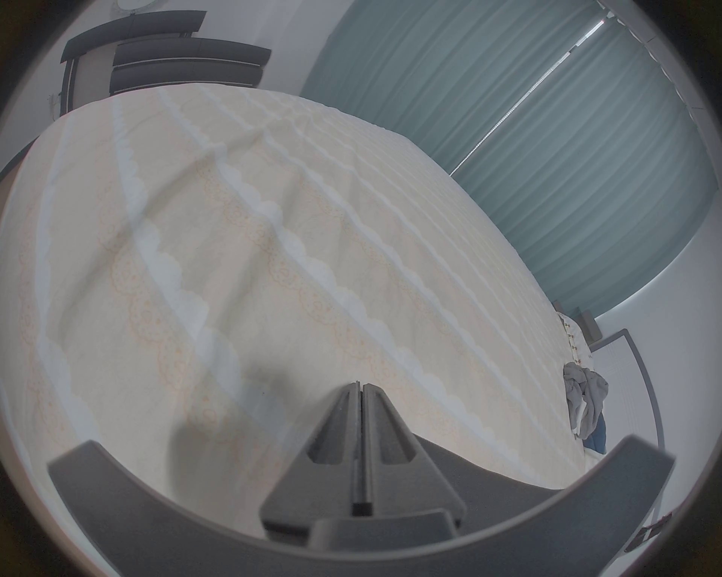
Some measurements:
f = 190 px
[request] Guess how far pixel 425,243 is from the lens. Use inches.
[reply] about 9.1 inches
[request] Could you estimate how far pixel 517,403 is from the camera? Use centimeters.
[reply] about 17.7 centimeters
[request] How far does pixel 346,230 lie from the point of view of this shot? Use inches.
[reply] about 6.5 inches
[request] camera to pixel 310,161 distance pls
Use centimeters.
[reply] about 19.6 centimeters
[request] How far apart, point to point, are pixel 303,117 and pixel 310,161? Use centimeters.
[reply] about 18.7 centimeters
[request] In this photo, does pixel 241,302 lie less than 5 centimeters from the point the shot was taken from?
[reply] no
